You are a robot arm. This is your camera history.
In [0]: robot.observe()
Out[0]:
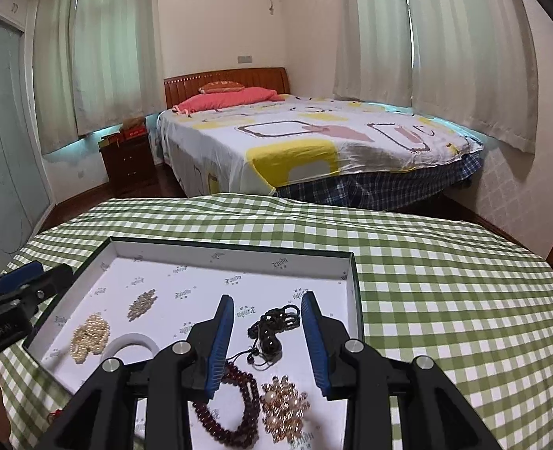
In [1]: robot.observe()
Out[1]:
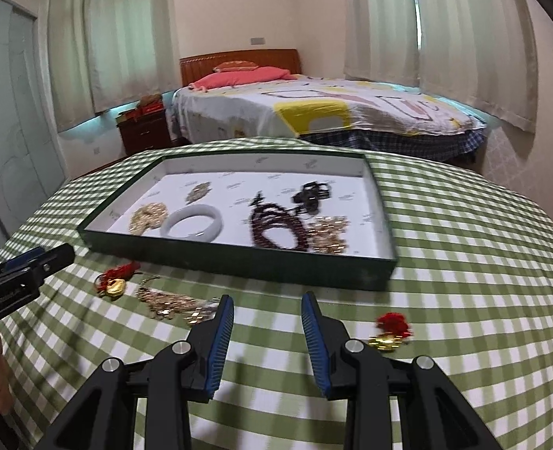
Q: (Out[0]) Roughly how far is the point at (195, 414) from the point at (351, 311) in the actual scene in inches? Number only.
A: 6.3
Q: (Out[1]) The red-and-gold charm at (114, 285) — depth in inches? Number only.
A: 7.1
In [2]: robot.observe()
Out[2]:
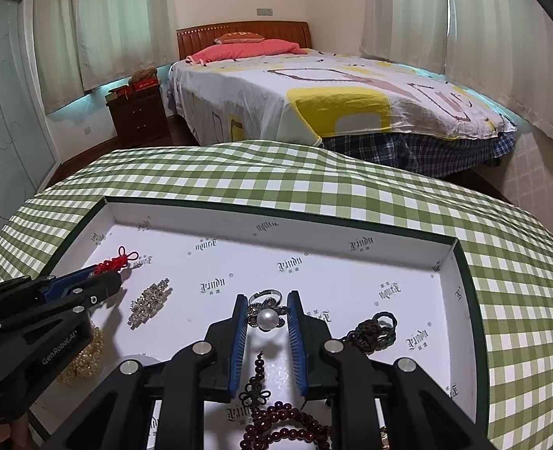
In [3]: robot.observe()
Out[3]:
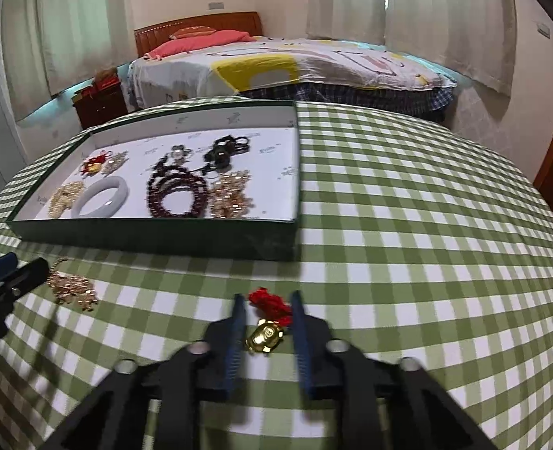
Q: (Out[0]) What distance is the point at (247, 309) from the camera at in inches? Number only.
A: 9.0
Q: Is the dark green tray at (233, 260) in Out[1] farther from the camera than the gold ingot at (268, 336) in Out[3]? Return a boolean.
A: true
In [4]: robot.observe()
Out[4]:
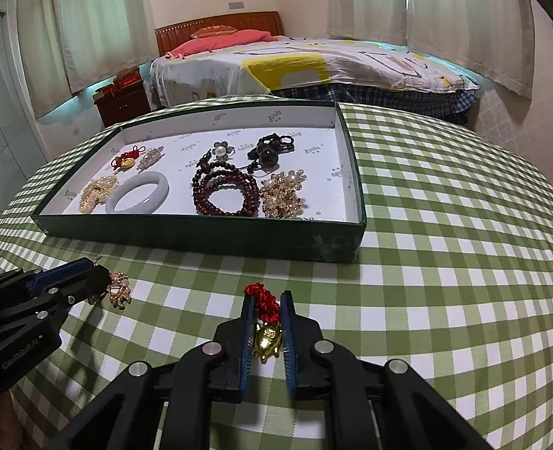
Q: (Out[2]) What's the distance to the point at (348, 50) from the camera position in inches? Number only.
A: 67.4
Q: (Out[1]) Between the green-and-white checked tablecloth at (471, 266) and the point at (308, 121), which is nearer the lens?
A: green-and-white checked tablecloth at (471, 266)
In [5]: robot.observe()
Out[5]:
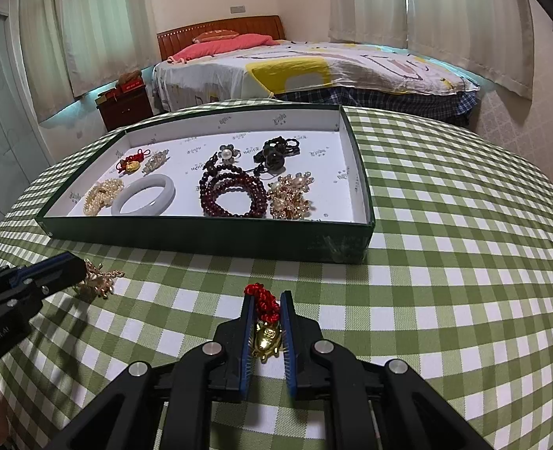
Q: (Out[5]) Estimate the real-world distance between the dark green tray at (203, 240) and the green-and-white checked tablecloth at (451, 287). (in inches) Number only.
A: 6.4
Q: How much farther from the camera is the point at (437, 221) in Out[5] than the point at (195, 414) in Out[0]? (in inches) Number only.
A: 1.2
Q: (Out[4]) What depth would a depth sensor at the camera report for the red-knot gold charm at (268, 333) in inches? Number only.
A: 4.5
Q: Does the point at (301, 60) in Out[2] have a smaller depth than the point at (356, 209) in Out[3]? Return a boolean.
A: false
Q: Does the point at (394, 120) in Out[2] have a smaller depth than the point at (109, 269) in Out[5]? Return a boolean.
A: false
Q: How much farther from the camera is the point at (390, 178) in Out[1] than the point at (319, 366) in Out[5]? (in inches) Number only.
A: 10.3
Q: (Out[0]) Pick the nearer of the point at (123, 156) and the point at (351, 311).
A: point at (351, 311)
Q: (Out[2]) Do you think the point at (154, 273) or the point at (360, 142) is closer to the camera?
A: point at (154, 273)
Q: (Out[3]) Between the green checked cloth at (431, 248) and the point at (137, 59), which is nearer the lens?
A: green checked cloth at (431, 248)
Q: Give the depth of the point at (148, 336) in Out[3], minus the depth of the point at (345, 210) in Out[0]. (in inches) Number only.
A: -12.5
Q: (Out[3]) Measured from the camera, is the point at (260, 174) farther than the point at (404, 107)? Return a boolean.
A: false
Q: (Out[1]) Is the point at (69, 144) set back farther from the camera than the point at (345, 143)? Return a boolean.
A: true
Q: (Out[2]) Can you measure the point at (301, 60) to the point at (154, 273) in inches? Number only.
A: 45.5
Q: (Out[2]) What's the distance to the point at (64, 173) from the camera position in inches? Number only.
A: 62.8
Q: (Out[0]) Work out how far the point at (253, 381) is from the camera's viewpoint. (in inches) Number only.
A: 6.3
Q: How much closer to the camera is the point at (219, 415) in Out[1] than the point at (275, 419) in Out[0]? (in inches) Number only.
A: 0.9
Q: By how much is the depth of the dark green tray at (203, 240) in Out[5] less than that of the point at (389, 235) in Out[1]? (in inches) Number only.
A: 1.3
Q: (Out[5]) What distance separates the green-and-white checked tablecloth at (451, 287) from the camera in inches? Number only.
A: 4.8
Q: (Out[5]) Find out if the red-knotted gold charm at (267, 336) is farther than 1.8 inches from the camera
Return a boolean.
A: true
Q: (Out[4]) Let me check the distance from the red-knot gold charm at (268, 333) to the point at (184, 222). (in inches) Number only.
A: 3.0
